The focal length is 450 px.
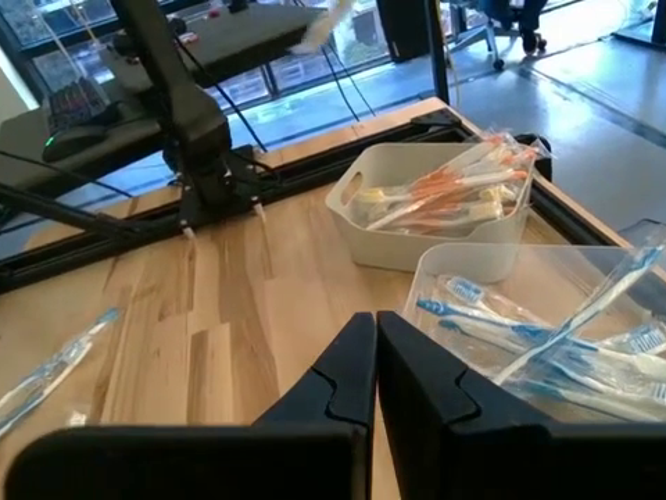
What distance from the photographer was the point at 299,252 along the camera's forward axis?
561 millimetres

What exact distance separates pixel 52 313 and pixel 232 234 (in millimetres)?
254

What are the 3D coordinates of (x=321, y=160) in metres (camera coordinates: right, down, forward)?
(-0.019, -0.140, 0.706)

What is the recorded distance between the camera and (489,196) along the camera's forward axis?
410 mm

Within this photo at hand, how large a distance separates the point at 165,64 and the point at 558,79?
9.270ft

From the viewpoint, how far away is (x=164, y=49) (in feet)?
1.75

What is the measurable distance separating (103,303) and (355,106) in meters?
2.79

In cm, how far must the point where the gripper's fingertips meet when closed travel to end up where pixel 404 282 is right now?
36.8

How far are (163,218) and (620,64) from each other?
302.4cm

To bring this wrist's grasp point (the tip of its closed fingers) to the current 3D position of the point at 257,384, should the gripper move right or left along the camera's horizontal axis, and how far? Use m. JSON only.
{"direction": "left", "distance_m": 0.082}

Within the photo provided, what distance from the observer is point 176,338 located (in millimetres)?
492

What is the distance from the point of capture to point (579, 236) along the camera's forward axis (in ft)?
1.45

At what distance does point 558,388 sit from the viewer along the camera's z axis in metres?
0.30

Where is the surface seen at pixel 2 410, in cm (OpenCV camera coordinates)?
(-34.6, 16.7, 47.0)

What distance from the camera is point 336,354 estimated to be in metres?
0.08

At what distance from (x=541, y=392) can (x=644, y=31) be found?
3.52m

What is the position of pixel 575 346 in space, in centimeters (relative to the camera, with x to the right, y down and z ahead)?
(16.8, 6.7, 31.0)

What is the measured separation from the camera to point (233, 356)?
0.45m

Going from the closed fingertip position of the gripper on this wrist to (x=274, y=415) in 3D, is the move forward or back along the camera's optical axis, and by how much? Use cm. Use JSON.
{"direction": "back", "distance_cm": 4.9}

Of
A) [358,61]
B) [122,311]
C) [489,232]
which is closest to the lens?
[489,232]

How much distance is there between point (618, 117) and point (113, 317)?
251.2cm

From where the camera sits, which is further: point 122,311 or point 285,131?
point 285,131

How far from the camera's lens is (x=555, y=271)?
39.9cm

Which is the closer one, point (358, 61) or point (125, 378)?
point (125, 378)

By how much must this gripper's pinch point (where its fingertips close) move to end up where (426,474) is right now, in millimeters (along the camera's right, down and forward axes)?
(2, 15, -43)

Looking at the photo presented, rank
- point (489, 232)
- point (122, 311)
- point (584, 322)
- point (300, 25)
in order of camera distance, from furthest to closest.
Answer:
point (300, 25) → point (122, 311) → point (489, 232) → point (584, 322)

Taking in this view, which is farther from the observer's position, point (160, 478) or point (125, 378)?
point (125, 378)
